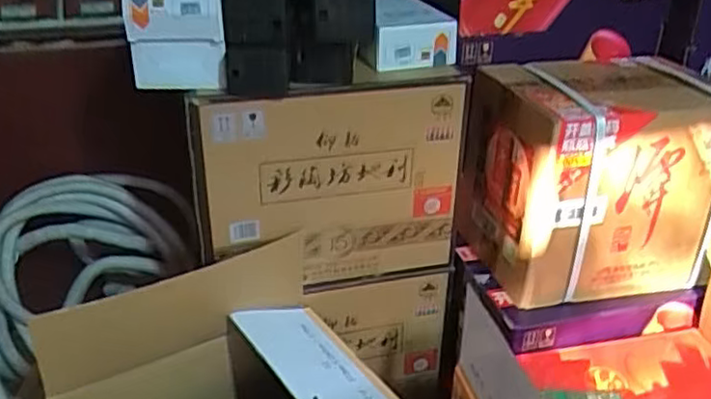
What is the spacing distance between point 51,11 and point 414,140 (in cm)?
63.4

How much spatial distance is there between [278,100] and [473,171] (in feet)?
1.180

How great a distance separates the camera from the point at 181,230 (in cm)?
129.5

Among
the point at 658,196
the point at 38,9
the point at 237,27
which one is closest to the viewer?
the point at 237,27

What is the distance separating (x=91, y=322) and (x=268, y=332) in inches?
8.97

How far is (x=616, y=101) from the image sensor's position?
2.826 feet

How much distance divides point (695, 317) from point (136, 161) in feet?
3.230

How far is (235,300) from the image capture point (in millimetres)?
920

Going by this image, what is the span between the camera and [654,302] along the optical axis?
973mm

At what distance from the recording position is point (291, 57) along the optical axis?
848mm

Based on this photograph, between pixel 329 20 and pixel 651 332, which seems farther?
pixel 651 332

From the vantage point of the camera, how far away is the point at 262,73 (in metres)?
0.852

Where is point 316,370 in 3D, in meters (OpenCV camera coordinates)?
(-0.050, 0.224, 0.871)

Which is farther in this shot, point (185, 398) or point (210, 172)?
point (185, 398)

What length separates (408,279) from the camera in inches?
41.35

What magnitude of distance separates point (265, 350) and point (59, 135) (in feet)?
1.981

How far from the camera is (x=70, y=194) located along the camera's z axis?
117.0 cm

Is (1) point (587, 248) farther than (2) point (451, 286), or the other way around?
(2) point (451, 286)

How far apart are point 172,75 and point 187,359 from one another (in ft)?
1.294

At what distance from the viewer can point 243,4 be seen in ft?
2.577

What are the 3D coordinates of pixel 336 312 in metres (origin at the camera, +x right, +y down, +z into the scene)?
(-0.030, 0.177, 1.039)

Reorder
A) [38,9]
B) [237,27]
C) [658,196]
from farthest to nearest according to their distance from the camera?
[38,9], [658,196], [237,27]

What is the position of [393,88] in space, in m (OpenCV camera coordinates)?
(0.050, -0.148, 0.889)
